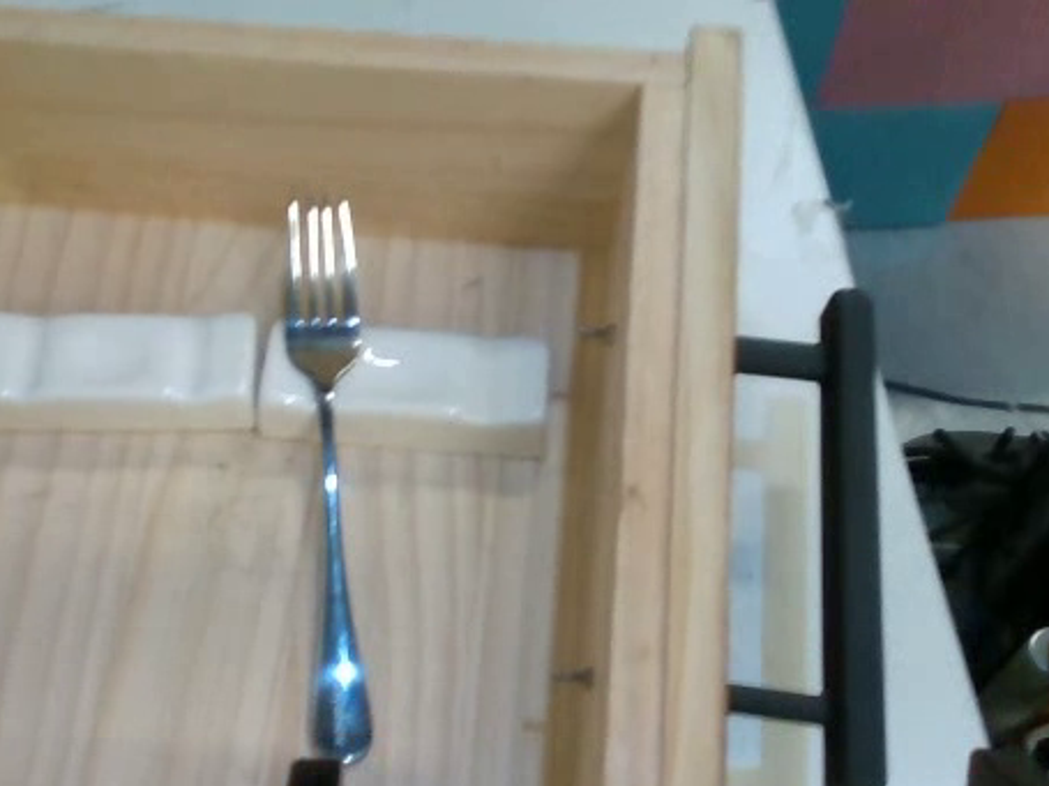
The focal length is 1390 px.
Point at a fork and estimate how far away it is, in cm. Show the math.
Location: (323, 312)
Edge pixels: (314, 205), (347, 761)
Size in pixels = √((347 − 314)² + (761 − 205)²) = 557 px
True size ≈ 20.4 cm
Distance = focal length × true size ÷ size in pixels = 1390 × 20.4 ÷ 557 = 50.9 cm
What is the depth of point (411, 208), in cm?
53.1
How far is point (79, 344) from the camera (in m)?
0.508
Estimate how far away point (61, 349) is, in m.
0.507
